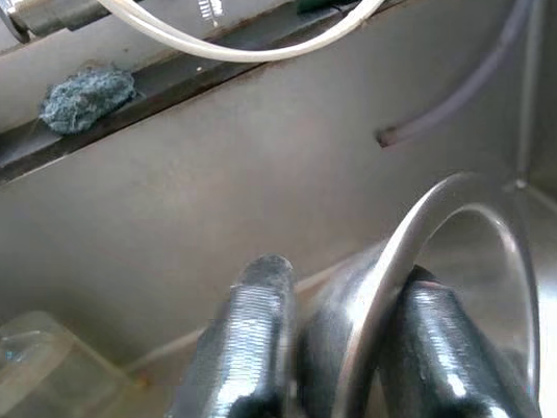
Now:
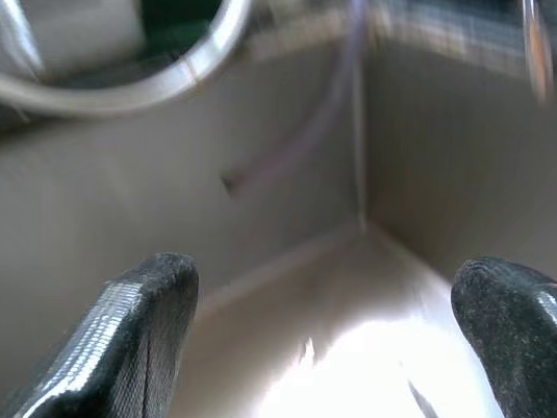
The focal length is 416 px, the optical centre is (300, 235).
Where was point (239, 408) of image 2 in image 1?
hidden
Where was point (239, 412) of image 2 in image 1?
hidden
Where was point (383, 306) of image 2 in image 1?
[547, 276]
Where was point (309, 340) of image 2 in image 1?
hidden
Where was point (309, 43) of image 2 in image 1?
out of view
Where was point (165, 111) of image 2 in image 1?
[328, 61]
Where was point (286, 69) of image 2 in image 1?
[455, 9]
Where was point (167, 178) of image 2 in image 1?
[324, 131]
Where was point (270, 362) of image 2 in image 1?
hidden
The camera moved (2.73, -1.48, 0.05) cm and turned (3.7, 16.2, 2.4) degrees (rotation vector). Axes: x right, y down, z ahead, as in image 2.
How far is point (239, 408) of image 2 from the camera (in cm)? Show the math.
In image 1: hidden, so can't triangulate
Depth by eye ≈ 34.5 cm
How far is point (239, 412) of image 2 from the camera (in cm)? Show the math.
In image 1: hidden, so can't triangulate
Depth by eye ≈ 34.3 cm
